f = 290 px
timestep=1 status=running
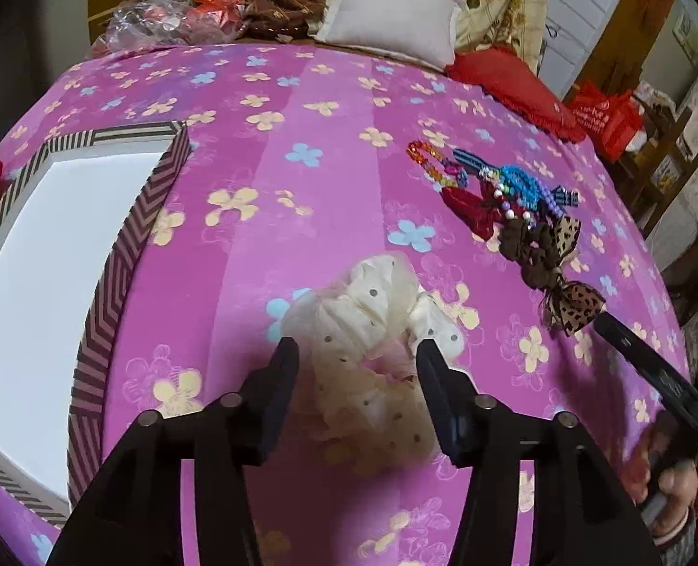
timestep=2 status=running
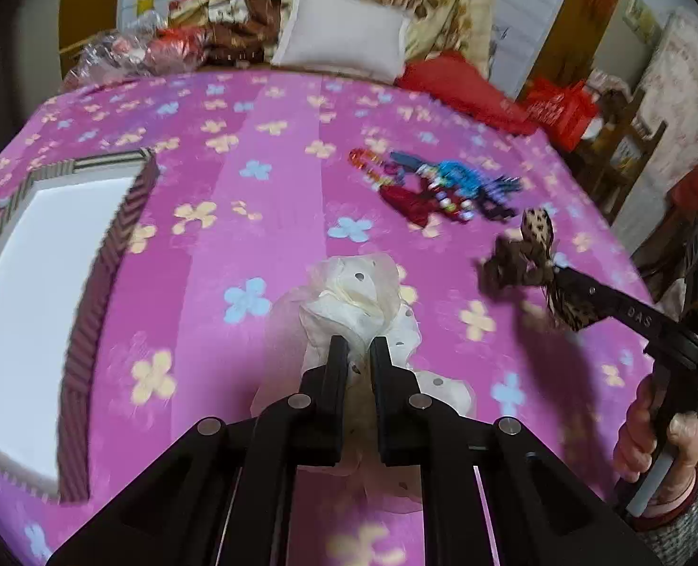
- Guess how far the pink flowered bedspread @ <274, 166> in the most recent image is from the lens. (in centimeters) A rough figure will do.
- 31 cm or so.
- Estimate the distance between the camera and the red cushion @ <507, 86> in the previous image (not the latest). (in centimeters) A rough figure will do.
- Maybe 53 cm.
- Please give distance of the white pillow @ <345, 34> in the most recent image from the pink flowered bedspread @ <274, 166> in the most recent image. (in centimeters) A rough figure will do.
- It comes to 70 cm.
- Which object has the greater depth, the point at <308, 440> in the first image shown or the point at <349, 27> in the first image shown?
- Probably the point at <349, 27> in the first image shown.
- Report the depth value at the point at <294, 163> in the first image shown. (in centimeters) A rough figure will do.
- It's roughly 26 cm from the lens.
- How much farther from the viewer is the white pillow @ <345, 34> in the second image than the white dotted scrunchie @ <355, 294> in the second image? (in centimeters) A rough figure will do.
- 51 cm more distance.
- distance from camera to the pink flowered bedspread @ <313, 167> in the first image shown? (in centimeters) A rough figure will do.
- I'd estimate 26 cm.
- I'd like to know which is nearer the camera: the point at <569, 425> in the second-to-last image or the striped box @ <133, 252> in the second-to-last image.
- Should be the point at <569, 425> in the second-to-last image.
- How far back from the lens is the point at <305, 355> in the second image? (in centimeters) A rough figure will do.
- That's 12 cm.
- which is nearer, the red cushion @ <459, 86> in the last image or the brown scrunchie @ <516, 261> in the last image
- Closer: the brown scrunchie
